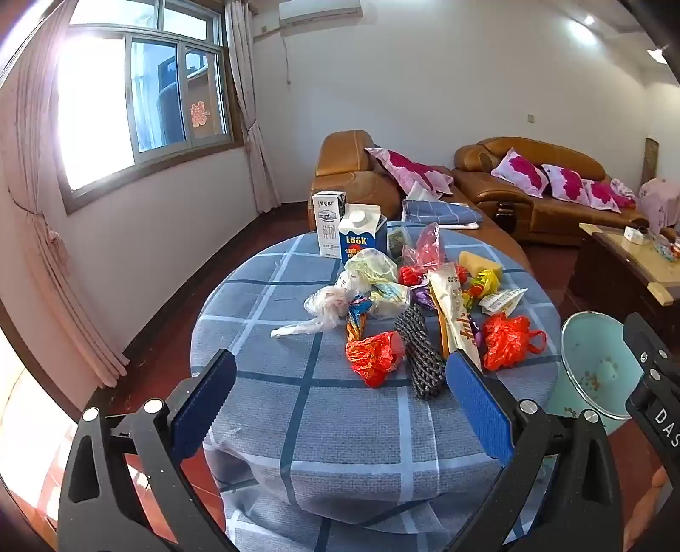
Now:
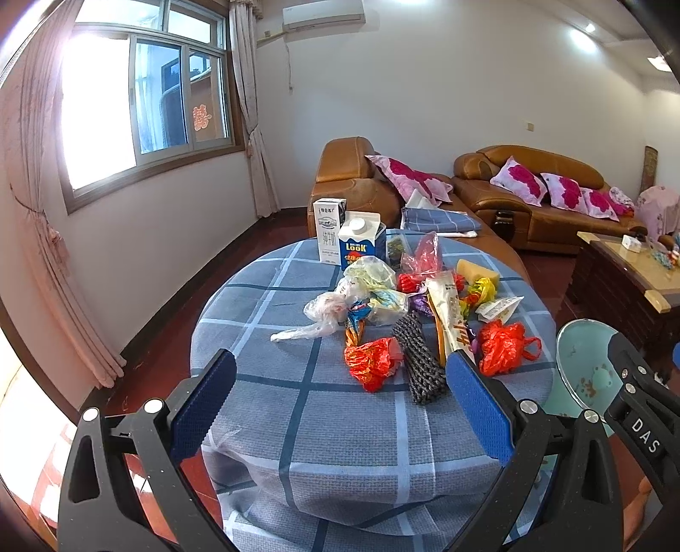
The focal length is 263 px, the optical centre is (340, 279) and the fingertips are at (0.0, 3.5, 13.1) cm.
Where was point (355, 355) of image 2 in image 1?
[357, 350]
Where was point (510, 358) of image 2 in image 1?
[515, 351]
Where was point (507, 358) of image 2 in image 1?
[512, 352]
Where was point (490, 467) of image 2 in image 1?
[493, 465]
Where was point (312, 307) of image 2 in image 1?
[312, 301]
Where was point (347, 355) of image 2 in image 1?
[348, 350]
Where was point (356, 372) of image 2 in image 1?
[358, 367]
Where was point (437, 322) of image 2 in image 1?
[439, 315]
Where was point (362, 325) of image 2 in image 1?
[364, 319]
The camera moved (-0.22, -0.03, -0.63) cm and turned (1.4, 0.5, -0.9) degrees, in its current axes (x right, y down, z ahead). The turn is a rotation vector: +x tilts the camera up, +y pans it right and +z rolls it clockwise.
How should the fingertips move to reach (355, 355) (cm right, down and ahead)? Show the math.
Same point in image 1: (357, 350)
Lens distortion: small
Corrected for the turn = (357, 350) rotated by (-1.4, -0.5, 0.9) degrees = (354, 357)
Shift in y = 357 - 355 = 2 px, too small to triangulate
Estimated depth ≈ 29.1 cm
Right of the camera ≈ 1.7 cm
Down from the camera ≈ 8.7 cm
From the fingertips = (right, down, depth) - fingertips = (1.7, 8.7, 29.1) - (0.0, 3.5, 13.1) = (1.7, 5.2, 16.0) cm
Between the fingers? no
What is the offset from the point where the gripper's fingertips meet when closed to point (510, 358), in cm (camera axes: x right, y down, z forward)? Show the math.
Same point in image 1: (515, 351)
Lens distortion: too large to triangulate
Estimated depth ≈ 23.4 cm
Right of the camera ≈ 18.6 cm
Down from the camera ≈ 8.6 cm
From the fingertips = (right, down, depth) - fingertips = (18.6, 8.6, 23.4) - (0.0, 3.5, 13.1) = (18.6, 5.1, 10.3) cm
Between the fingers? no
